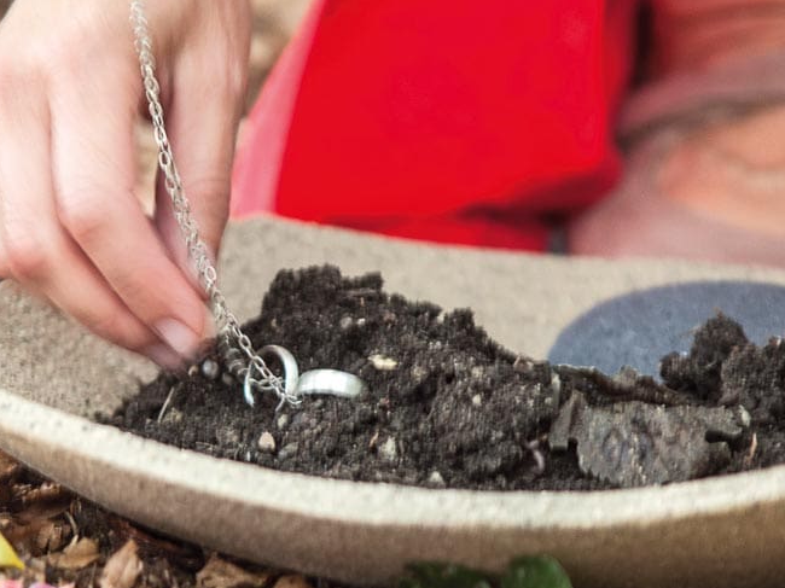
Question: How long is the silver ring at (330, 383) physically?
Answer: 0.021m

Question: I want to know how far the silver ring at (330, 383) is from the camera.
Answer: 0.680m

